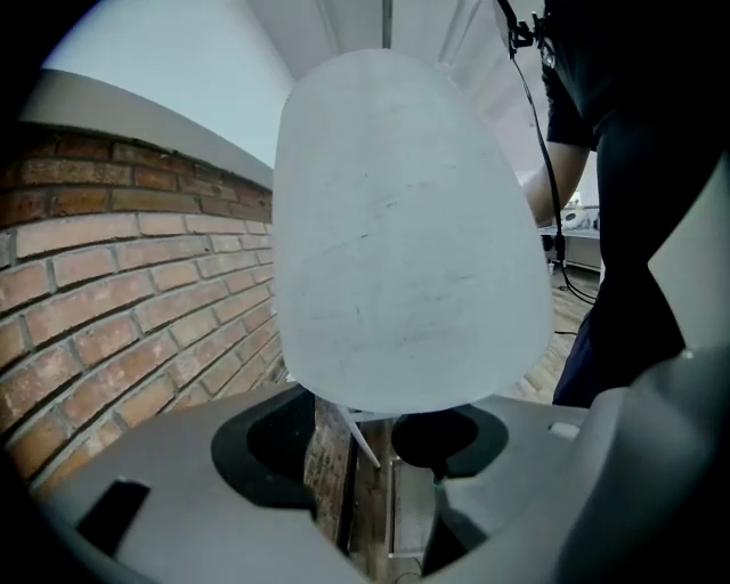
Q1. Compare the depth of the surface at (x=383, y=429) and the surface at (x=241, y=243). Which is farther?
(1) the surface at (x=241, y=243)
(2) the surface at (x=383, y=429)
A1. 2

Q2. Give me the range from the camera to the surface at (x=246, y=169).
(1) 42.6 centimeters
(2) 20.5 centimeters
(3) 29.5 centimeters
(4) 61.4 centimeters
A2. 1

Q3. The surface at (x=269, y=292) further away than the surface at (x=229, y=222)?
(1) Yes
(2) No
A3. 1

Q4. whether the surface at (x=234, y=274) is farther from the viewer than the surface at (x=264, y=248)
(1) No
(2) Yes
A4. 1

